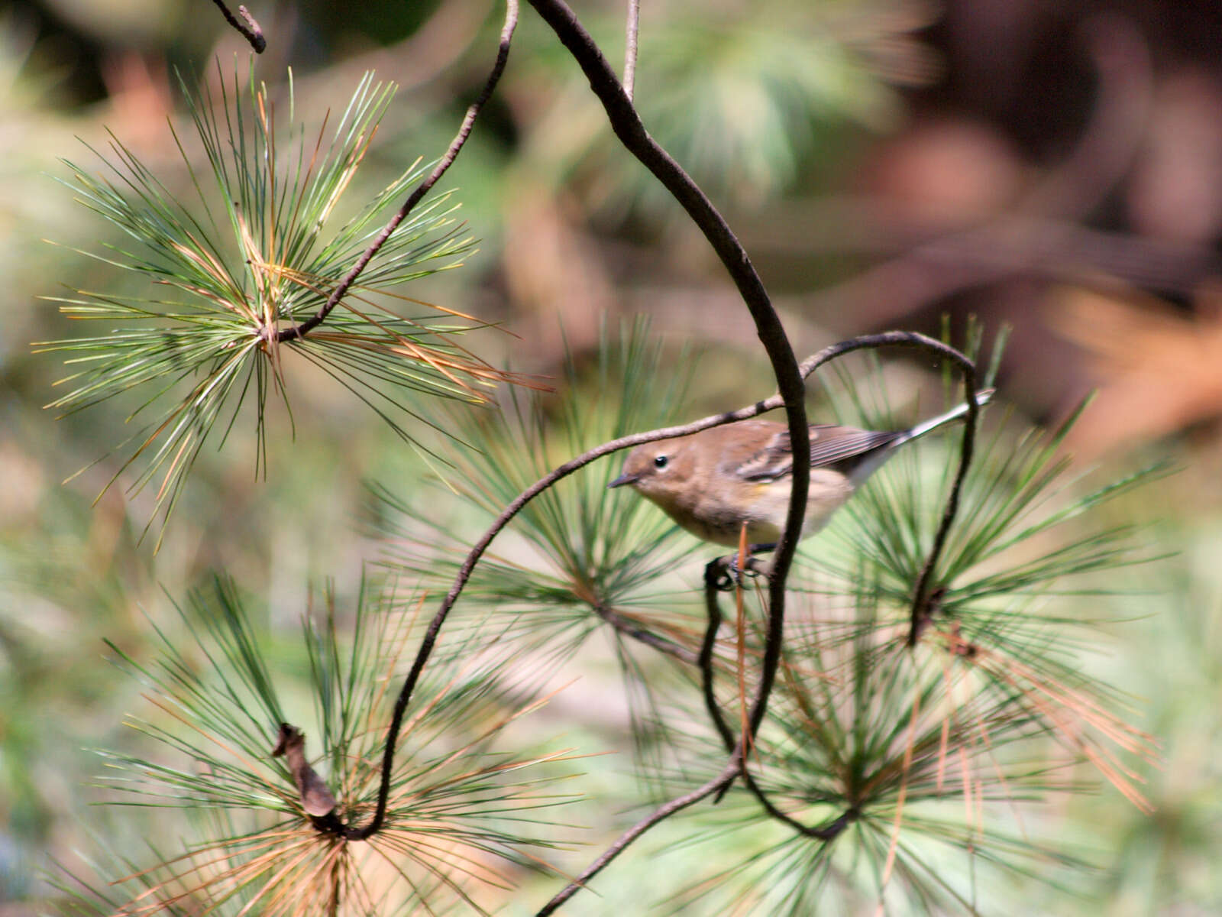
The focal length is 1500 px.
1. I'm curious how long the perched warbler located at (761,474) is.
Around 14.1 cm.
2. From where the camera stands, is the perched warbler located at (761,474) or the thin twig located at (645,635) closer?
The thin twig.
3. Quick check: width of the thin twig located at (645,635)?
Around 0.4 cm.
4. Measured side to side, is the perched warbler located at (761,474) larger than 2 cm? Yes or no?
Yes.
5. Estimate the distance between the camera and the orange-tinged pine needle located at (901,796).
Around 43.7 cm.
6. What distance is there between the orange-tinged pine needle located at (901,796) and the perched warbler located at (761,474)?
Around 15.6 cm.
